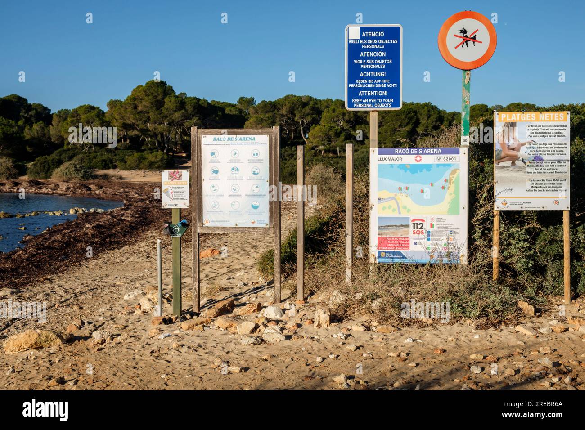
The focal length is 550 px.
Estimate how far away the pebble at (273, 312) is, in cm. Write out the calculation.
Opposite edges: (261, 312), (283, 312)
Real span ~ 26.7 cm
Span in the image = 283 - 261 = 22 px
Depth = focal length * real span / span in the image = 550 * 26.7 / 22 = 667.5 cm
